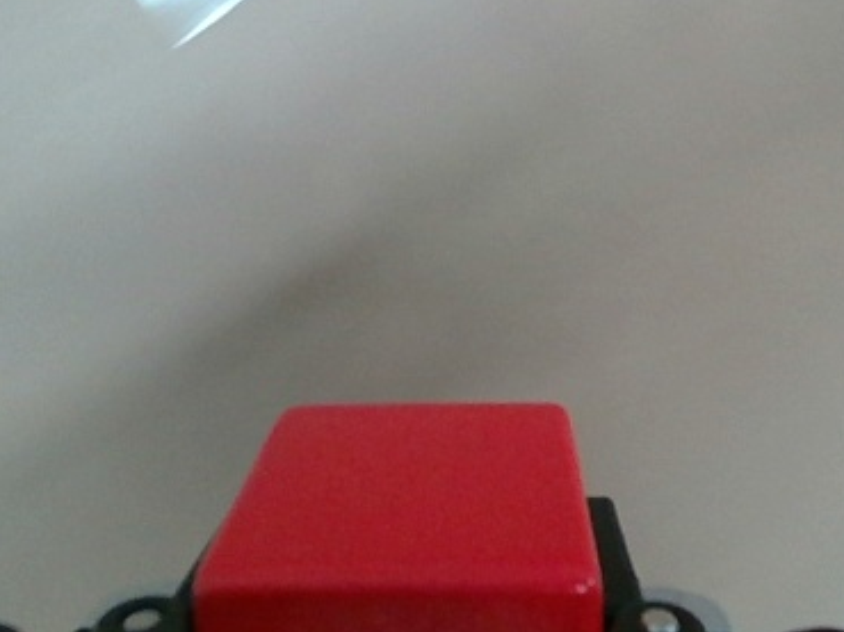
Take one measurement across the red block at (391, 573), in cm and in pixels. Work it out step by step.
Actual size: about 4.8 cm
Edge pixels: (197, 573), (598, 573)
Size in pixels = 598 - 197 = 401 px
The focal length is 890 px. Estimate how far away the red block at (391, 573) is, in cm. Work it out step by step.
Distance = focal length * actual size / size in pixels = 890 * 4.8 / 401 = 10.7 cm
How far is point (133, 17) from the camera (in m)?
0.315
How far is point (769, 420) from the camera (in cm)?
40.7
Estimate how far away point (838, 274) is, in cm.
40.4
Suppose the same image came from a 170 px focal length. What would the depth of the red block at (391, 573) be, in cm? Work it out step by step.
Distance = focal length * actual size / size in pixels = 170 * 4.8 / 401 = 2.0 cm
